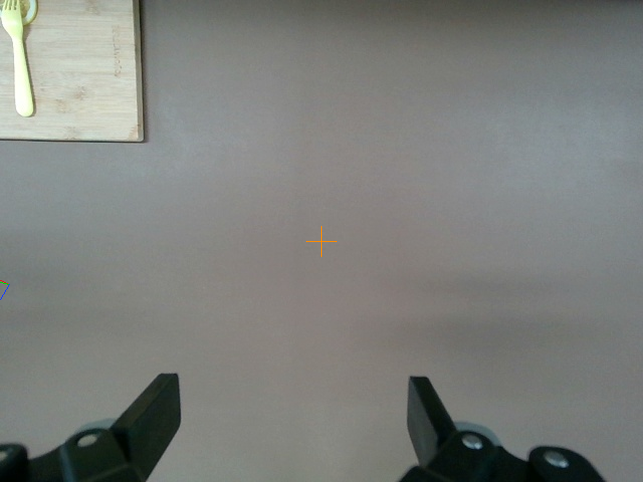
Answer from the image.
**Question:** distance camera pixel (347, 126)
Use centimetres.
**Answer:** 56.8 cm.

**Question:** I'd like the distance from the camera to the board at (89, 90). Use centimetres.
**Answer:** 54.9 cm.

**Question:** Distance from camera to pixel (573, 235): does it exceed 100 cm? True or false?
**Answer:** False.

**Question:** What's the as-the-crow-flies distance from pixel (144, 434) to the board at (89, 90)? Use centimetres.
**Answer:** 58.2 cm.

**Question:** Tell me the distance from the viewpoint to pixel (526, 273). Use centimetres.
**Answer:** 59.5 cm.

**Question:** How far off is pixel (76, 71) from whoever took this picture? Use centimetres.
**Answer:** 54.5 cm.

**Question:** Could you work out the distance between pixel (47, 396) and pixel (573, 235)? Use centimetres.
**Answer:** 87.6 cm.

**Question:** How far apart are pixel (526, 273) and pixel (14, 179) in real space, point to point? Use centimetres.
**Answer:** 79.7 cm.

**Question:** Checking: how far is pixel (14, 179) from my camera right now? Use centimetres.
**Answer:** 58.6 cm.

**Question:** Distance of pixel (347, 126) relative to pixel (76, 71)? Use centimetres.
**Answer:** 39.1 cm.

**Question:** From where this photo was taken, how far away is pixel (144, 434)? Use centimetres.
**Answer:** 12.0 cm.

